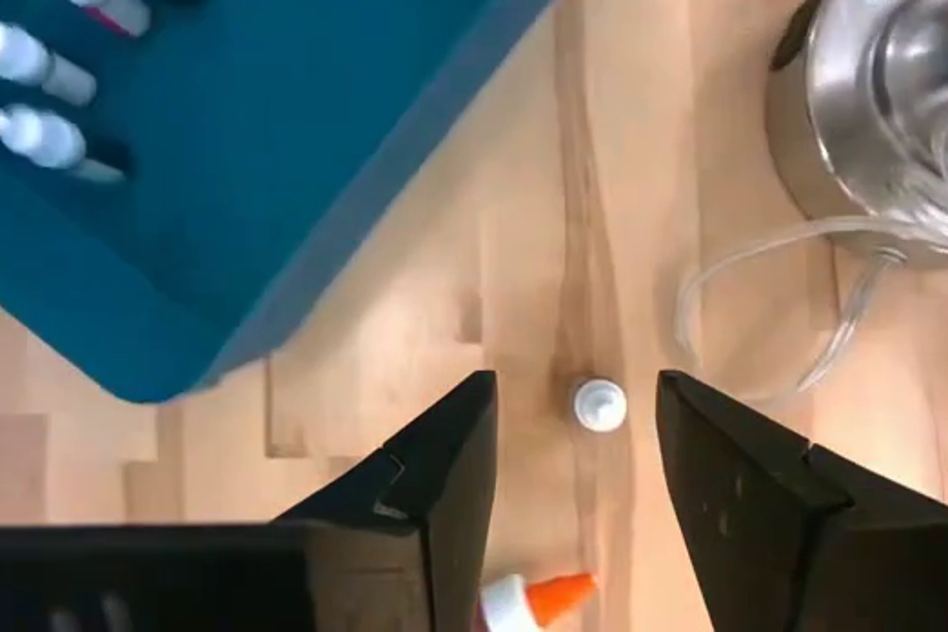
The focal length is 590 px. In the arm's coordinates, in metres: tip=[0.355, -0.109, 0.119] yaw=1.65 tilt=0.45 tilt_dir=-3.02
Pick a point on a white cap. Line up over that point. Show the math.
White cap: at (598, 404)
Going straight down, the gripper lands at: (567, 378)
Error right in the image ~ 0.009 m
Error up in the image ~ -0.007 m
Image right, in the arm's axes = (cos(yaw), sin(yaw)) = (cos(1.65), sin(1.65)) = (-0.079, 0.997)
Image up, in the arm's axes = (-sin(yaw), cos(yaw)) = (-0.997, -0.079)
Move = error right * image right + error up * image up = 0.009 * (-0.079, 0.997) + (-0.007) * (-0.997, -0.079) = (0.006, 0.010) m
New position = tip + move = (0.355, -0.109) + (0.006, 0.010) = (0.361, -0.099) m
Length of the move = sqrt(0.006**2 + 0.010**2) = 0.012 m
Already lined up (within 0.02 m)? 0.012 < 0.02, so yes
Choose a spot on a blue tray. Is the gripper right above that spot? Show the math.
Blue tray: at (284, 98)
Going straight down, the gripper lands at: (567, 378)
Error right in the image ~ -0.114 m
Error up in the image ~ 0.112 m
Image right, in the arm's axes = (cos(yaw), sin(yaw)) = (cos(1.65), sin(1.65)) = (-0.079, 0.997)
Image up, in the arm's axes = (-sin(yaw), cos(yaw)) = (-0.997, -0.079)
Move = error right * image right + error up * image up = -0.114 * (-0.079, 0.997) + 0.112 * (-0.997, -0.079) = (-0.103, -0.123) m
New position = tip + move = (0.355, -0.109) + (-0.103, -0.123) = (0.252, -0.232) m
Length of the move = sqrt((-0.103)**2 + (-0.123)**2) = 0.160 m
Lined up (within 0.02 m)? 0.160 >= 0.02, so no
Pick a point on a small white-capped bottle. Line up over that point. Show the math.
Small white-capped bottle: at (0, 44)
Going straight down, the gripper lands at: (567, 378)
Error right in the image ~ -0.194 m
Error up in the image ~ 0.114 m
Image right, in the arm's axes = (cos(yaw), sin(yaw)) = (cos(1.65), sin(1.65)) = (-0.079, 0.997)
Image up, in the arm's axes = (-sin(yaw), cos(yaw)) = (-0.997, -0.079)
Move = error right * image right + error up * image up = -0.194 * (-0.079, 0.997) + 0.114 * (-0.997, -0.079) = (-0.098, -0.202) m
New position = tip + move = (0.355, -0.109) + (-0.098, -0.202) = (0.257, -0.311) m
Length of the move = sqrt((-0.098)**2 + (-0.202)**2) = 0.225 m
Already lined up (within 0.02 m)? 0.225 >= 0.02, so no
